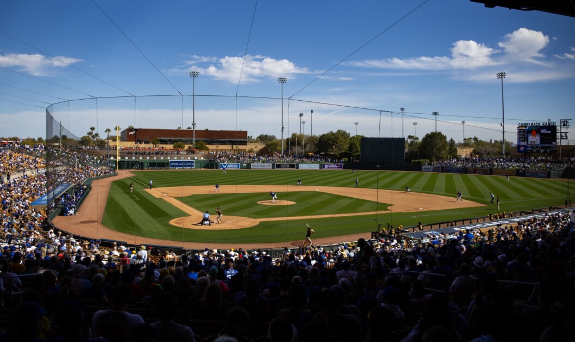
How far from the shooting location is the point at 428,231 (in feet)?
74.3

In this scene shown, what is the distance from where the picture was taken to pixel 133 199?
35.1 meters

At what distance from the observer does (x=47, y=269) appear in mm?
8695

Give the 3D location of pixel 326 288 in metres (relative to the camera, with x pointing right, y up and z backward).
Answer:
(0.40, -1.20, -3.87)

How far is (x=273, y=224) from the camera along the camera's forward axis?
2702 cm

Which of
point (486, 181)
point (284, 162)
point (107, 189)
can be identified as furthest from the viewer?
point (284, 162)

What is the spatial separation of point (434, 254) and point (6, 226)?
68.4 feet

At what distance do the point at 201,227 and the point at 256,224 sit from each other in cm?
376

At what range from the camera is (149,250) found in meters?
18.1

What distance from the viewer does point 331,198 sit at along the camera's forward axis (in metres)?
39.0

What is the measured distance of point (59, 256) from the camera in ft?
38.6

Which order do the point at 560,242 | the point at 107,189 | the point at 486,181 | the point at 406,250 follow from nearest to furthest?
1. the point at 560,242
2. the point at 406,250
3. the point at 107,189
4. the point at 486,181

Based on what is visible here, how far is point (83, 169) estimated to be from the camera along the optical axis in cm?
2989

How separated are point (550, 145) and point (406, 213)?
123ft

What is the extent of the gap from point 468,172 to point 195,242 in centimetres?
5963

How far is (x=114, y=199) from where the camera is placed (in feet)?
111

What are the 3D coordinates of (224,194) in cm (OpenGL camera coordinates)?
(-668, -247, -4056)

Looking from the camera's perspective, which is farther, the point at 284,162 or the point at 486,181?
the point at 284,162

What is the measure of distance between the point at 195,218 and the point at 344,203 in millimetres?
14320

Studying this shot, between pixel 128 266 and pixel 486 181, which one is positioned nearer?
pixel 128 266

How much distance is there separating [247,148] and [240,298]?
65929 millimetres

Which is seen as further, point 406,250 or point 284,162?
point 284,162

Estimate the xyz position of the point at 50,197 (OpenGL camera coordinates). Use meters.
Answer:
(-15.52, -1.73, -24.98)
